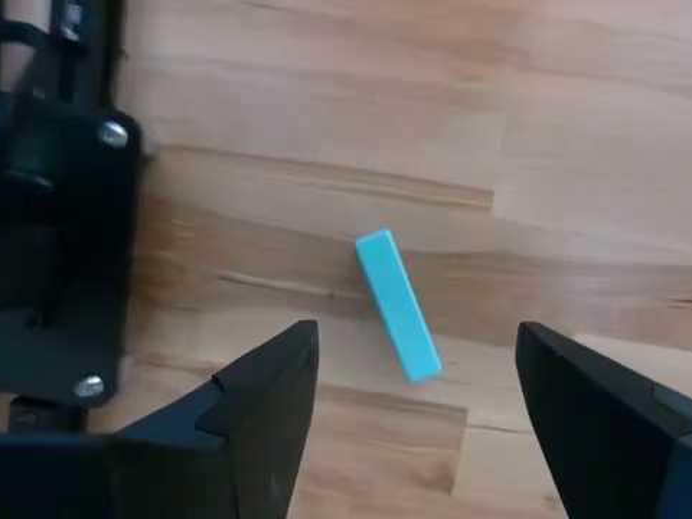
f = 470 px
please estimate depth for the teal block at pixel (398, 306)

183 mm

Tell me the distance from the viewpoint to pixel (241, 116).

212 mm

What distance separates pixel (636, 20) from the camera?

187 mm

Tell me the distance between the camera and pixel (413, 273).

210 mm

What's the range from the camera to pixel (578, 147)?

195 mm

Tell me the distance from the viewpoint to pixel (302, 77).

207 mm

Guess how far pixel (3, 225) is from the lens.

180 mm

What's the straight distance from pixel (636, 20) over to the teal block at pixel (398, 306)?

156 mm

